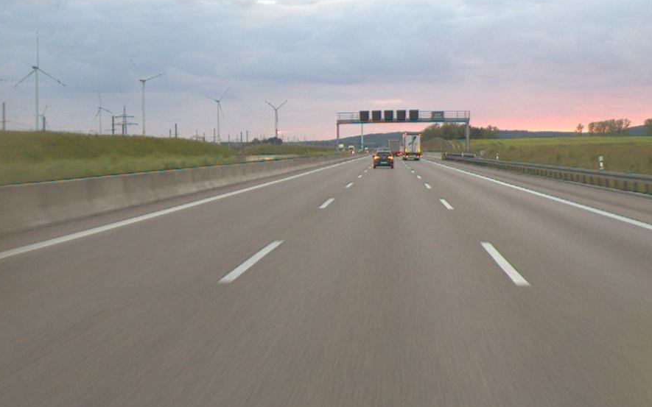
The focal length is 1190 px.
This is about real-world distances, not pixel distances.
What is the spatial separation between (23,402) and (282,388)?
5.13 ft

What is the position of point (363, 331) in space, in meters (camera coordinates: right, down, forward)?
(0.32, 1.02, 10.07)

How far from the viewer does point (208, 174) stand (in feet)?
145

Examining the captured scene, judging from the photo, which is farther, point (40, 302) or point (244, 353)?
point (40, 302)

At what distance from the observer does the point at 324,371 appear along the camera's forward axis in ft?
27.0

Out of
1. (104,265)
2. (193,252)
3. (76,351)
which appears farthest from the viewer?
(193,252)

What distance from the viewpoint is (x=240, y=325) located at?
10426 mm

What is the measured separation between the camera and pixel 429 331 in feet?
32.8

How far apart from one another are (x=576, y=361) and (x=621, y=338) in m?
1.17

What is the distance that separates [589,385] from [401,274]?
22.9ft

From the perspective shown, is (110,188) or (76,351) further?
(110,188)

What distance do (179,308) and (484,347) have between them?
355cm

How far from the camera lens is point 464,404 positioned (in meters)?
7.21

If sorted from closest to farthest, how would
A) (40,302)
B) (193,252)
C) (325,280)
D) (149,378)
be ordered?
(149,378) → (40,302) → (325,280) → (193,252)

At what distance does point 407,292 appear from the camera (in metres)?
12.6

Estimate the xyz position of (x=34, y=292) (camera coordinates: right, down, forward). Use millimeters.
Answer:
(-3047, 888, 12896)

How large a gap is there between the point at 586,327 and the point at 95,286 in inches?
228

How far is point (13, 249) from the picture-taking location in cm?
1823

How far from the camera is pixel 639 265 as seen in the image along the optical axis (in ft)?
51.3

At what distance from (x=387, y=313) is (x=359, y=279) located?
2.93 m

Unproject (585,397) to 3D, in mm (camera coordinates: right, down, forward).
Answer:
(1593, 1139, 7272)

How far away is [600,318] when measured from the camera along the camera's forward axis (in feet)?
35.0

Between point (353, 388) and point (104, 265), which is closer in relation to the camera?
point (353, 388)
